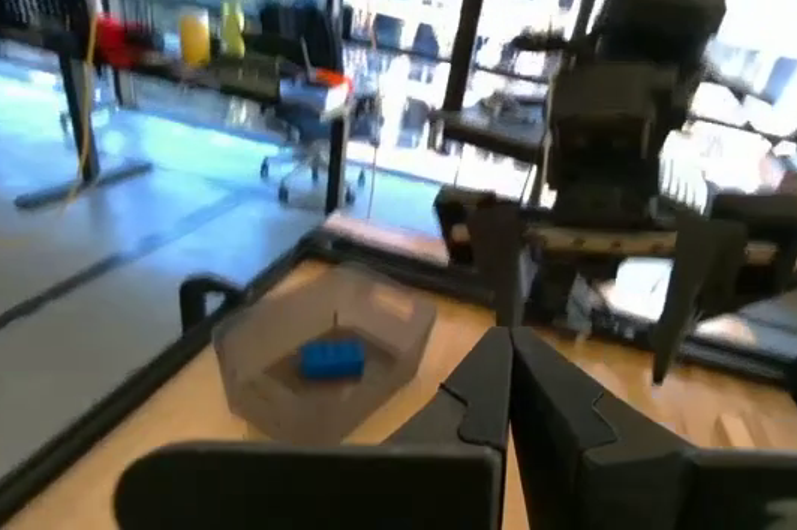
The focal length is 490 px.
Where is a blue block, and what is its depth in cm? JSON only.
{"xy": [331, 358], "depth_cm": 52.9}
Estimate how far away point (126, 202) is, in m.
2.81
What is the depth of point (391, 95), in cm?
351.6
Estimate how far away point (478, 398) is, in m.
0.07
